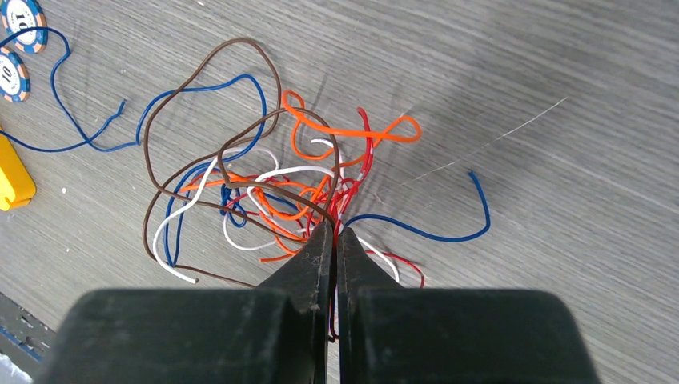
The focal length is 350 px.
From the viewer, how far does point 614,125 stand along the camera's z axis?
141 millimetres

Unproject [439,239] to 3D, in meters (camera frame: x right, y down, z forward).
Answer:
(0.052, 0.025, 0.184)

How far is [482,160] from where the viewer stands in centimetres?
16.4

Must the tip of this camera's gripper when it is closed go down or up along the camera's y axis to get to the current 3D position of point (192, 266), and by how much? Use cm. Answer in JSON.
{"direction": "down", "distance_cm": 3.8}

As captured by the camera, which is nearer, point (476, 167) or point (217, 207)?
point (476, 167)

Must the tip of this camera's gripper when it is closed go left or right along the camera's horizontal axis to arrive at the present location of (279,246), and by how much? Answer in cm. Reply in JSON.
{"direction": "left", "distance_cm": 3.7}

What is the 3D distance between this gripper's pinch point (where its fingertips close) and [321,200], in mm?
46

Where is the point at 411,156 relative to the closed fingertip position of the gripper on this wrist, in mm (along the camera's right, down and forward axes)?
(38, -35, 25)

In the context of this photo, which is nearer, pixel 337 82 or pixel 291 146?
pixel 337 82

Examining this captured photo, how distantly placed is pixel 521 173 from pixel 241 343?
0.523 ft

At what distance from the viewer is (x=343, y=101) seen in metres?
0.178

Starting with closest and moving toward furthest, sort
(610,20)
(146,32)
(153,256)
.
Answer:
(610,20) < (146,32) < (153,256)

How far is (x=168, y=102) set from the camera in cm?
21.7

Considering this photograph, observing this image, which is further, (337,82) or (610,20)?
(337,82)

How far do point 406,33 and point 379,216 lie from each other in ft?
0.304

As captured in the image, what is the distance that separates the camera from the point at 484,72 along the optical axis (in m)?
0.151

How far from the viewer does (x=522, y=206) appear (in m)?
0.164

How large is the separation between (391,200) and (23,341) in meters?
0.482

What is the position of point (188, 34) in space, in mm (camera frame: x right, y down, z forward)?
(-88, -91, 197)

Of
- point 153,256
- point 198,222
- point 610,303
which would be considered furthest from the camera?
point 153,256

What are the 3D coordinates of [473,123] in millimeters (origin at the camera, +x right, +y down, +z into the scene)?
(61, -32, 160)

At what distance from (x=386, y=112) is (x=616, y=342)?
6.31 inches

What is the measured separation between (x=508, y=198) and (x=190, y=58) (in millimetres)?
190

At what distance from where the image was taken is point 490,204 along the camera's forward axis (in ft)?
0.554

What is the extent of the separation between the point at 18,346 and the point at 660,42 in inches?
24.44

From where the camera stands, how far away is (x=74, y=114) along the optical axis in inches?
9.88

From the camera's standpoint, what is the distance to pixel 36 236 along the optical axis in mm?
321
